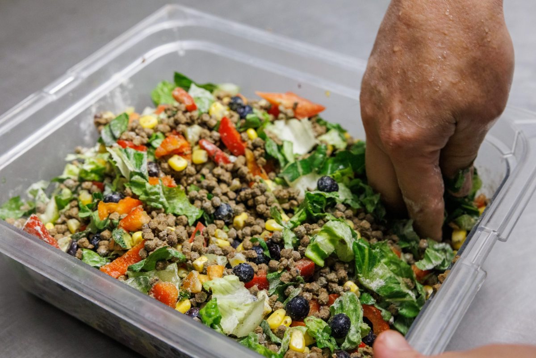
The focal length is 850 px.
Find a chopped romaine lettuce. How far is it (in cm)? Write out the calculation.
Position in the image: (236, 305)
Edges: (217, 278), (252, 331)
Size in the image = √((252 − 217)² + (331 − 278)²) = 64 px
Real size ≈ 4.1 cm
Distance = focal length × real size ÷ size in the image = 850 × 4.1 ÷ 64 = 54.5 cm
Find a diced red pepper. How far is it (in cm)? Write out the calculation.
Position in the image: (293, 103)
Edges: (255, 92), (321, 111)
Size in the image = √((321 − 255)² + (111 − 92)²) = 69 px
Real size ≈ 5.8 cm
Distance = focal length × real size ÷ size in the image = 850 × 5.8 ÷ 69 = 71.4 cm
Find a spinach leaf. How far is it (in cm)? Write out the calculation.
Position in the image: (156, 258)
Edges: (128, 269), (181, 252)
Size in the image = √((181 − 128)² + (269 − 252)²) = 56 px
Real size ≈ 3.8 cm
Distance = focal length × real size ÷ size in the image = 850 × 3.8 ÷ 56 = 57.7 cm
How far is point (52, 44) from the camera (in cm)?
86.8
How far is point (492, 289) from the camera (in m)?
0.628
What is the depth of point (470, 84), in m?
0.528
